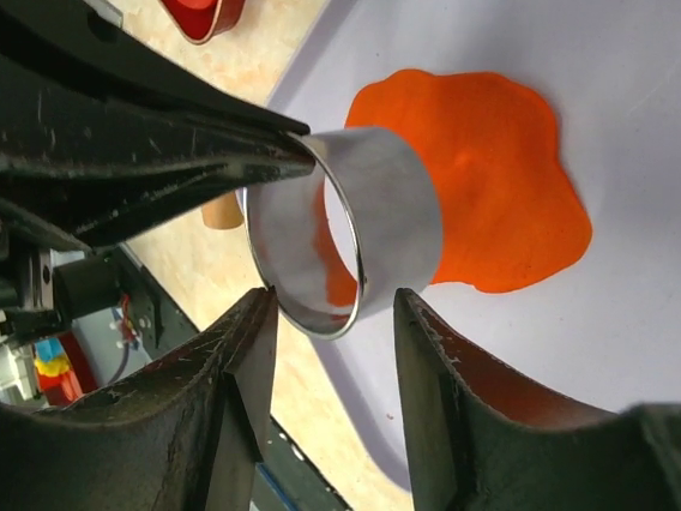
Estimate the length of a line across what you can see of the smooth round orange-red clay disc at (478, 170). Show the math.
Real size ≈ 9.3 cm
Edges: (424, 72), (539, 280)
Size in pixels = √((539 - 424)² + (280 - 72)²) = 238 px
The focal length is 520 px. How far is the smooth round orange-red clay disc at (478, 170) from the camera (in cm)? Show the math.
Depth = focal length · real size / size in pixels = 520 · 9.3 / 238 = 20.3 cm
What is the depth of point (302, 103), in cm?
27.7
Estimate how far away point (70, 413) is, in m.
0.063
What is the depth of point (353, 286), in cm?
20.1
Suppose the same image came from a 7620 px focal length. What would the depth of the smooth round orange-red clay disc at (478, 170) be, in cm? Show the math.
Depth = focal length · real size / size in pixels = 7620 · 9.3 / 238 = 297.8 cm
